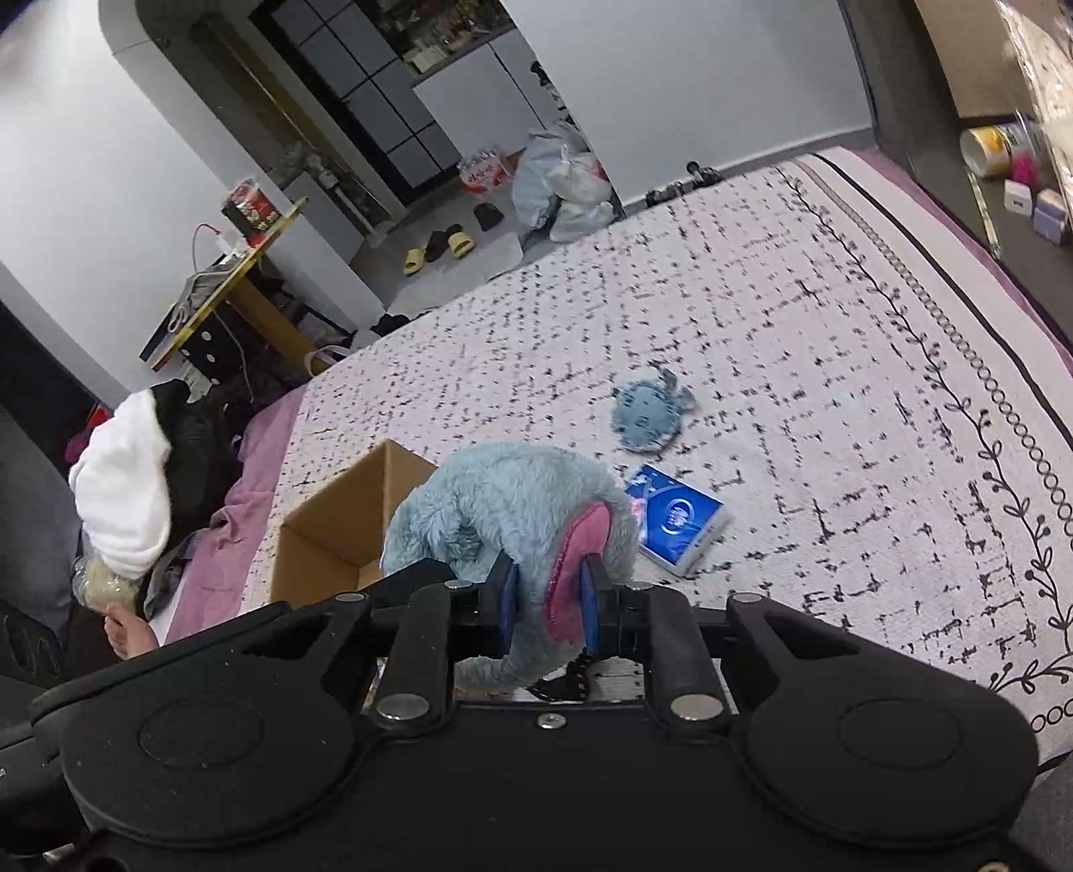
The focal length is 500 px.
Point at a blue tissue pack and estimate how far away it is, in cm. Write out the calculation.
Pixel: (679, 519)
Endpoints: (643, 553), (688, 485)
Apparent size = √((688 − 643)² + (553 − 485)²) = 82 px
Physical size ≈ 5.3 cm
Depth = focal length × physical size ÷ apparent size = 500 × 5.3 ÷ 82 = 32.3 cm
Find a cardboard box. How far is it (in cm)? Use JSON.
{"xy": [329, 549], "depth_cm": 42.3}
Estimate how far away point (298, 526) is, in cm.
39.8
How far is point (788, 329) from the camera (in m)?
0.37
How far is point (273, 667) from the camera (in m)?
0.06
